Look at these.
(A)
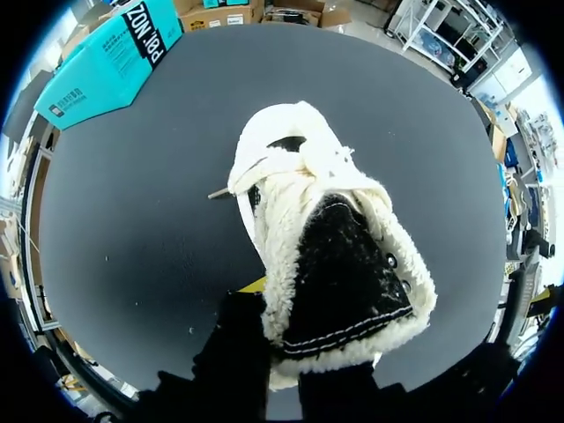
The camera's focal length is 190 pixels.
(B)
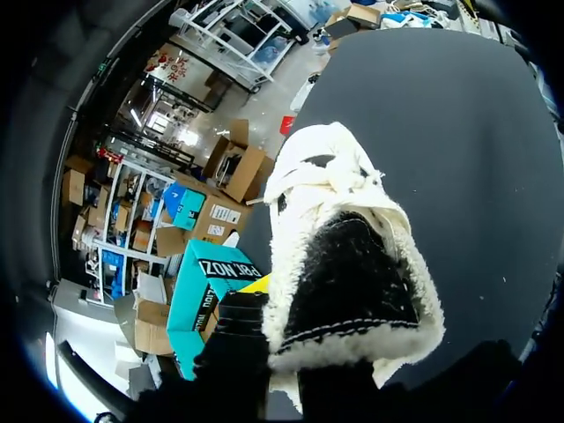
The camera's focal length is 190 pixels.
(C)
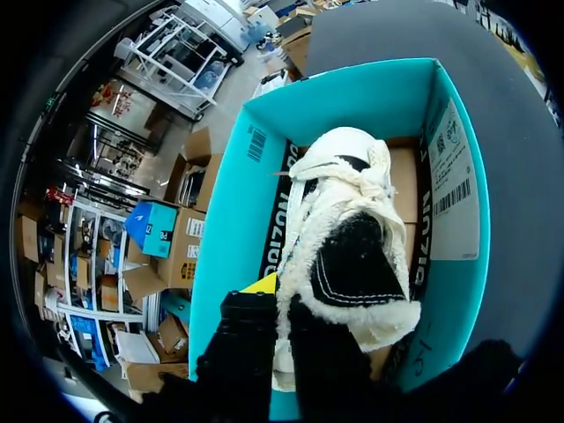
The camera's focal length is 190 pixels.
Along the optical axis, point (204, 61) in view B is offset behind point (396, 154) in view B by 183 centimetres.
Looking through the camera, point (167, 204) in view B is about 126 centimetres away.
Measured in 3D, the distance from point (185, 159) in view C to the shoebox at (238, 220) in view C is 174 centimetres.
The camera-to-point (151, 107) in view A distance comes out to 19 centimetres.
